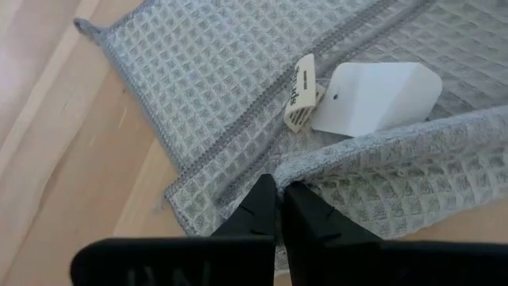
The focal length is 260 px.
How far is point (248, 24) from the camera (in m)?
0.144
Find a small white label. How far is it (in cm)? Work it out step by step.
Pixel: (307, 92)
Opposite edges: (297, 132), (314, 61)
Apparent size = √((314 − 297)² + (132 − 61)²) = 73 px
True size ≈ 3.4 cm
Distance from the camera = focal length × true size ÷ apparent size = 260 × 3.4 ÷ 73 = 12.1 cm
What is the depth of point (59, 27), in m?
0.166
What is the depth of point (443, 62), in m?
0.122
